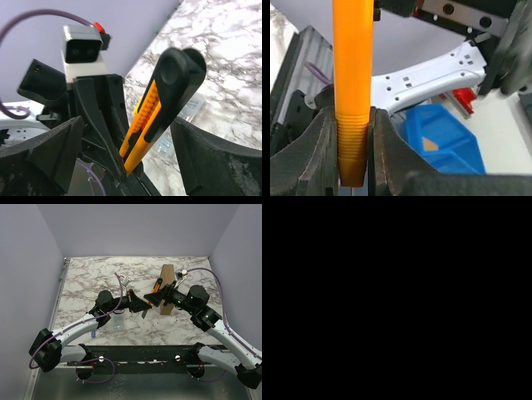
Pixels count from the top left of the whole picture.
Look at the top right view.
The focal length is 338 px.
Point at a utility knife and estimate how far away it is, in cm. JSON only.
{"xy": [352, 18], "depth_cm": 11.3}
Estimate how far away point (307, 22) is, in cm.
76.3
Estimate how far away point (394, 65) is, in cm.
85.5
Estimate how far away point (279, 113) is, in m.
0.555
